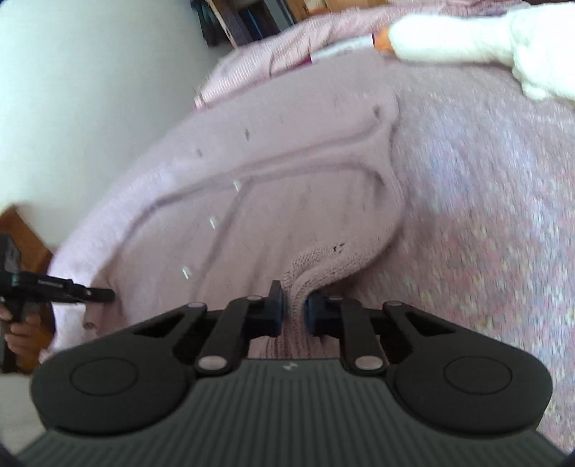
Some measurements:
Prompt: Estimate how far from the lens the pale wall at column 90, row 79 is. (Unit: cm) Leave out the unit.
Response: 150.5

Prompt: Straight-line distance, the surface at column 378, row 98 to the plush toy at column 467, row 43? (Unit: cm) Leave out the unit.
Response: 23.7

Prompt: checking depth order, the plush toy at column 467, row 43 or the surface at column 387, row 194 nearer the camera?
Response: surface at column 387, row 194

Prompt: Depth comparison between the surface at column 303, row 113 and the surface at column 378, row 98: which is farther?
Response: surface at column 303, row 113

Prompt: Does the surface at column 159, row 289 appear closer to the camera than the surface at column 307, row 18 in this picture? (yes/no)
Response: yes

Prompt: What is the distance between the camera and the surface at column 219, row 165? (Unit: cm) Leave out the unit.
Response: 44.1

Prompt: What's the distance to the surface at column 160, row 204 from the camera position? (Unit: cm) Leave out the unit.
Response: 44.0

